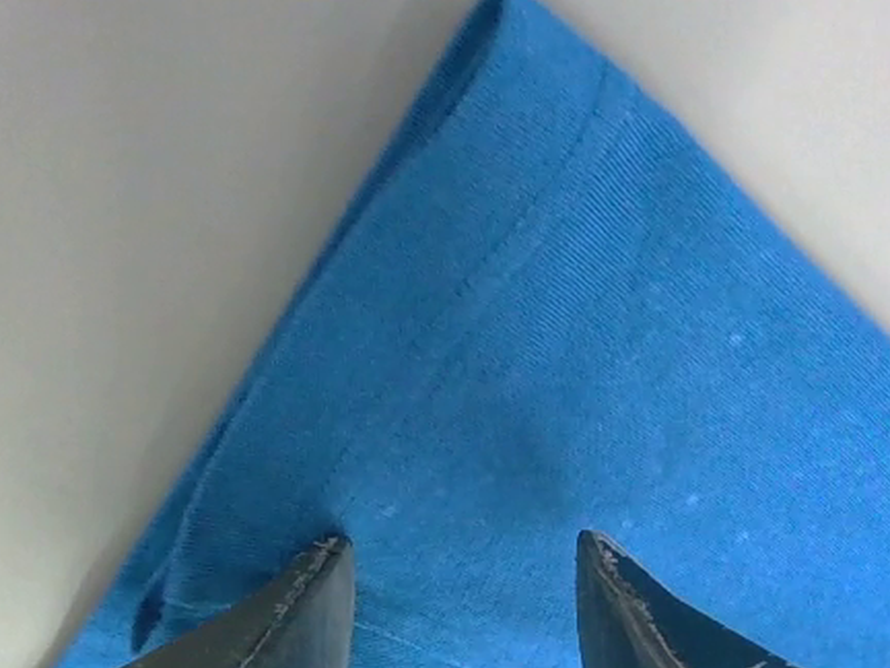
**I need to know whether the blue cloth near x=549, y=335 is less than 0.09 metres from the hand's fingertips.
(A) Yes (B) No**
(A) Yes

